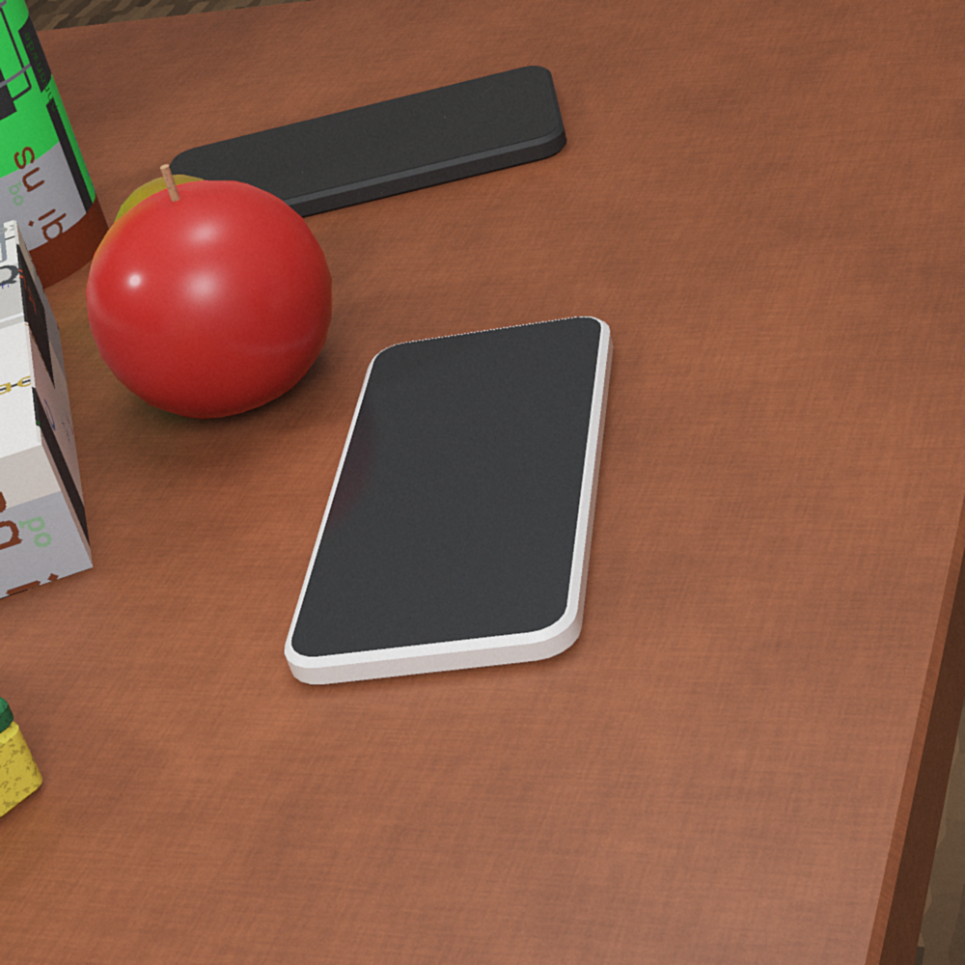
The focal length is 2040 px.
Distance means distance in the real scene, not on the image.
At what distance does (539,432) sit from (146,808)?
14.5cm

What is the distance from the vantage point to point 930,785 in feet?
1.38

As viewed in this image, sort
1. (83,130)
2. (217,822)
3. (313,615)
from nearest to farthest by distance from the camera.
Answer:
(217,822), (313,615), (83,130)

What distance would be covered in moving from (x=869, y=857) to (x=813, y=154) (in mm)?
310

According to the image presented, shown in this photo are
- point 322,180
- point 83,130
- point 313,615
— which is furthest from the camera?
point 83,130

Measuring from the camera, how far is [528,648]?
460 millimetres

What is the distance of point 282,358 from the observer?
56.5 cm

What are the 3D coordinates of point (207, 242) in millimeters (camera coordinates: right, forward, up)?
(-74, 552, 65)

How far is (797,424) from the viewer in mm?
520

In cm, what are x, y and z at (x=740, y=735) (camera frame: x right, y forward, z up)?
(5.4, 42.7, -5.3)

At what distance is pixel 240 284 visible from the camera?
552 mm

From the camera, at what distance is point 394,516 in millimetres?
512

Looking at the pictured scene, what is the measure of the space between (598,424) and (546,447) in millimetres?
16

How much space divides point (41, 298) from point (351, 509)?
17.2cm

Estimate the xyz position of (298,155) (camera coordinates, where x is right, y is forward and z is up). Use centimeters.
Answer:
(-6.5, 71.9, 11.5)

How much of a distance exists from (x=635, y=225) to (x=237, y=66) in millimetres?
265

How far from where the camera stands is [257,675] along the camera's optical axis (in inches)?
19.06

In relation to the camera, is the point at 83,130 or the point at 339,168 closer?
the point at 339,168

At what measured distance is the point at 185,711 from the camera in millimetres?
479

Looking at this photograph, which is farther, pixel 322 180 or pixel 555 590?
pixel 322 180

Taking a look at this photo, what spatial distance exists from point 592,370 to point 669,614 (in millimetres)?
103

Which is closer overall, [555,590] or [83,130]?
[555,590]

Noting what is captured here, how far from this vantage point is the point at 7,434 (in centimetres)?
52.5
